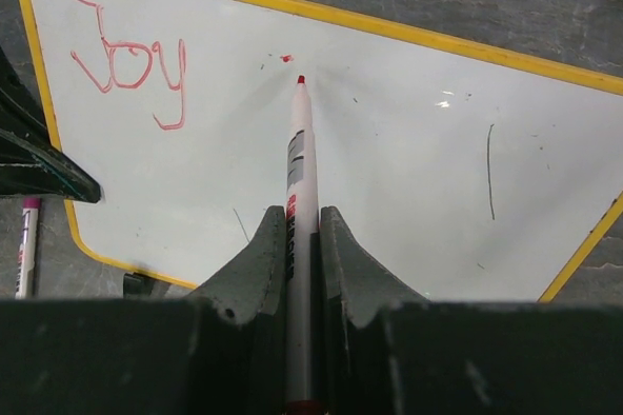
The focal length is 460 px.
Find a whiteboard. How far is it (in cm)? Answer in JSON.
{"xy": [173, 52], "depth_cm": 21.4}
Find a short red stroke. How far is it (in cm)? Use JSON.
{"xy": [135, 48], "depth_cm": 21.7}
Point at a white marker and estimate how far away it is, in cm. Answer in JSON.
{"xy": [29, 220], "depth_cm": 33.7}
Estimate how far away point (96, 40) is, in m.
0.22
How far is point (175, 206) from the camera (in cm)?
27.5
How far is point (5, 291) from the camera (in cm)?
33.6
